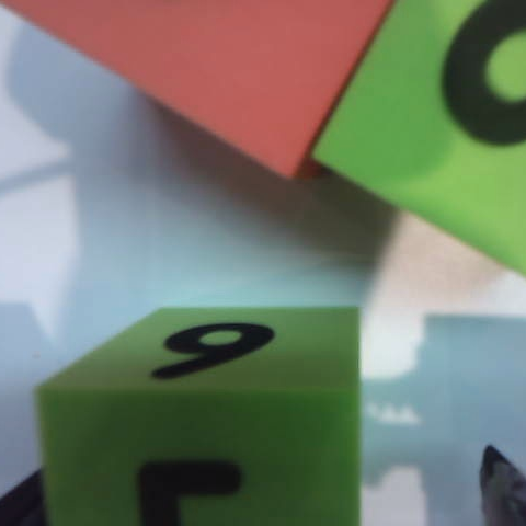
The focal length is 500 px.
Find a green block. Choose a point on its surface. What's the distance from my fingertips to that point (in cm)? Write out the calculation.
Where the fingertips would meet: pixel (281, 463), depth ≈ 9.5 cm
Green block: pixel (195, 421), depth ≈ 7.9 cm
Ahead = object depth − fingertip depth = 7.9 − 9.5 = -1.6 cm
Right of the fingertips ≈ -1.2 cm
Down from the fingertips ≈ -1.3 cm
Straight-line distance = √(ahead² + right² + down²) = √((-1.6)² + (-1.2)² + (-1.3)²) = 2.4 cm
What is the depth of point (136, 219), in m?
0.128
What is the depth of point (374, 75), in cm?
7.2
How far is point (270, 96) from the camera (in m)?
0.073
